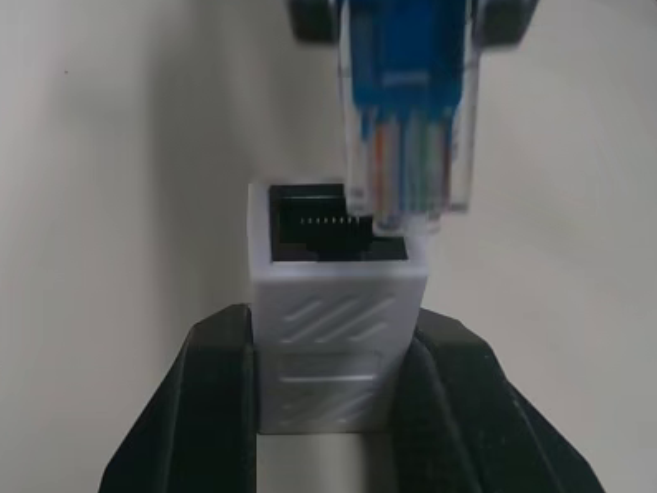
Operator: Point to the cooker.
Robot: not in the image
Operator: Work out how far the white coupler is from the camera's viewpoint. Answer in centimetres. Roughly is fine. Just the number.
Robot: 8
